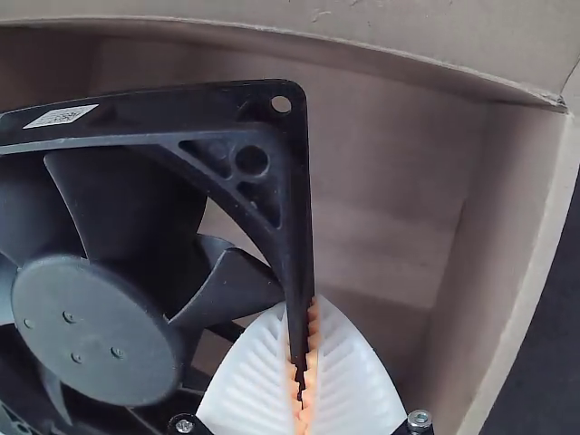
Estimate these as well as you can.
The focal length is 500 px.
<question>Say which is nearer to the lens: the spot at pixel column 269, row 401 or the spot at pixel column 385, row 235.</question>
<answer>The spot at pixel column 269, row 401 is closest.</answer>
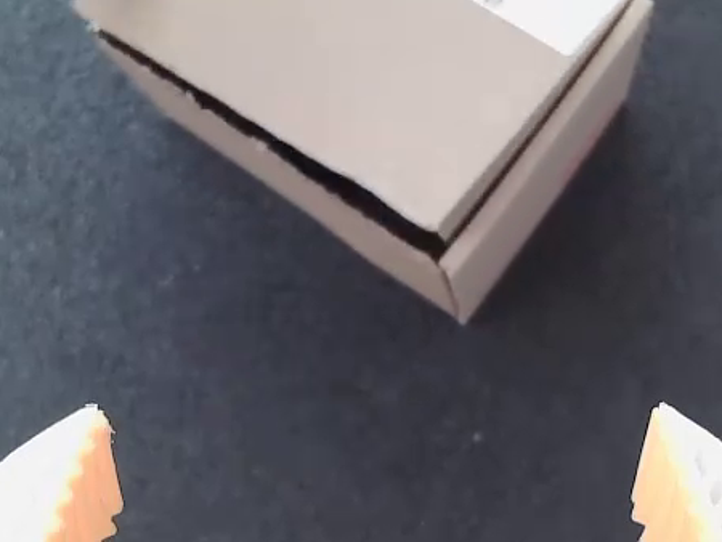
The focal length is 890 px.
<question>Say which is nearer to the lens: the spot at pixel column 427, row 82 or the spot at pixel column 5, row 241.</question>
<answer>The spot at pixel column 427, row 82 is closest.</answer>
